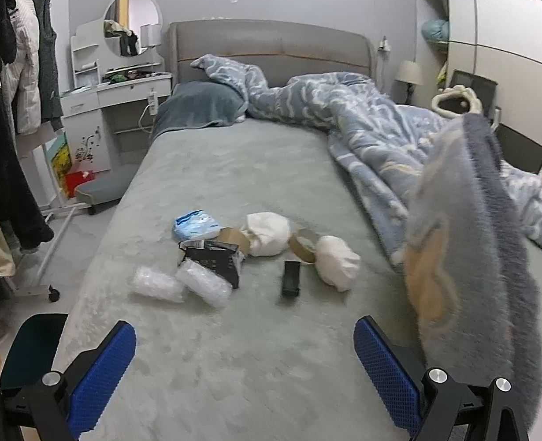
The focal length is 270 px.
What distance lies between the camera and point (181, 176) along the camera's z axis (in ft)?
1.97

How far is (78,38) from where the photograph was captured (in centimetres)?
123.7

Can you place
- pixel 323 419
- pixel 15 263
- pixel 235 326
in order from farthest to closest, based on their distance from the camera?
pixel 15 263 → pixel 235 326 → pixel 323 419

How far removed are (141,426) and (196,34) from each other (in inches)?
78.25

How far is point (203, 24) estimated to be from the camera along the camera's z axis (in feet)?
4.83

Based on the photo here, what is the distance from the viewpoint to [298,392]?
0.666 feet

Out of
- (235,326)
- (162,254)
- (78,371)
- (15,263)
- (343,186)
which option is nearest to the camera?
(78,371)

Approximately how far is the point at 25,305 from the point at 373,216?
3.936 feet

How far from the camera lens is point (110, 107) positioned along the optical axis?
151.7 cm

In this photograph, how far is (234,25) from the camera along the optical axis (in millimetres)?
1523

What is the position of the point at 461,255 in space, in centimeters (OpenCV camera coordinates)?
(14.6, 2.3, 16.8)

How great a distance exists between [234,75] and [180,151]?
30.43 inches

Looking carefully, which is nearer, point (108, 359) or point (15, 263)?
point (108, 359)

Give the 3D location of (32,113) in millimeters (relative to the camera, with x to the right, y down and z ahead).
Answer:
(-960, -481, 728)

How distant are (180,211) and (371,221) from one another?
341mm

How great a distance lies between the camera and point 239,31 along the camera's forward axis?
1.54 meters

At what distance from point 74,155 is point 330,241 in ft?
6.12

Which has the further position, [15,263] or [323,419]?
[15,263]

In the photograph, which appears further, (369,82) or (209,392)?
(369,82)

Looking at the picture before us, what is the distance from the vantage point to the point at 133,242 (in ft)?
1.26

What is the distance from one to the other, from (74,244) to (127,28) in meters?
1.55

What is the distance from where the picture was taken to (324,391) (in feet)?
0.67

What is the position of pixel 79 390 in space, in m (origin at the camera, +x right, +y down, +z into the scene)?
(-0.055, 0.049, 0.052)
